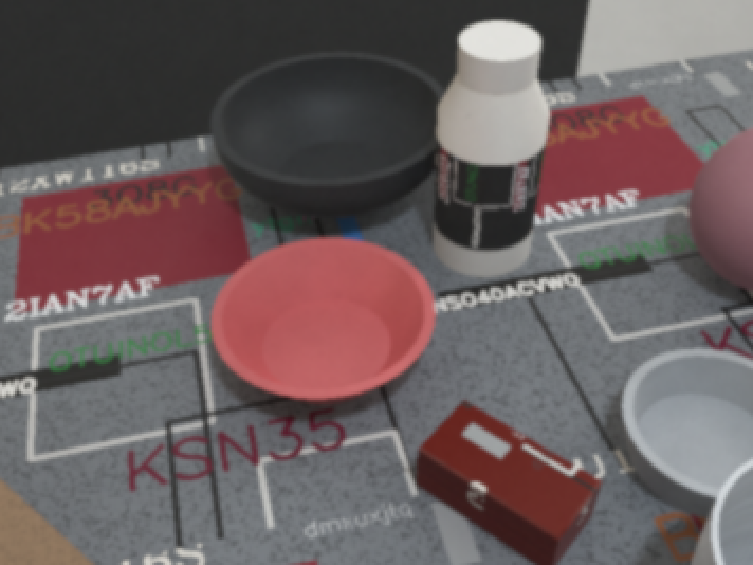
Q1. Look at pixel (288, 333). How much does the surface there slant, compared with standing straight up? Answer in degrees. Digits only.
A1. 90

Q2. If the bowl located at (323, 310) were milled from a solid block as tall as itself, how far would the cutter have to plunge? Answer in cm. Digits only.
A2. 2

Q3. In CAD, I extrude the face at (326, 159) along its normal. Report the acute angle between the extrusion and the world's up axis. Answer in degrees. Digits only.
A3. 0

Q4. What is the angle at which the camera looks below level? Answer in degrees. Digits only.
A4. 43

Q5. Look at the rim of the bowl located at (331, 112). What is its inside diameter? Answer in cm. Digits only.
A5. 10

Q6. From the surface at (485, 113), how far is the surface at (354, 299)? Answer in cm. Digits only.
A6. 9

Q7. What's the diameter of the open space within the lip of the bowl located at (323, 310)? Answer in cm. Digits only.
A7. 8

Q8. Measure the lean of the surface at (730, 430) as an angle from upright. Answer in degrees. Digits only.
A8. 90

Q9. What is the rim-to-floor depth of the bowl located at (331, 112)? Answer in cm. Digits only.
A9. 3

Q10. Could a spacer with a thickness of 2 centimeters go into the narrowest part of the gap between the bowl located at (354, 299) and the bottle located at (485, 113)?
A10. yes

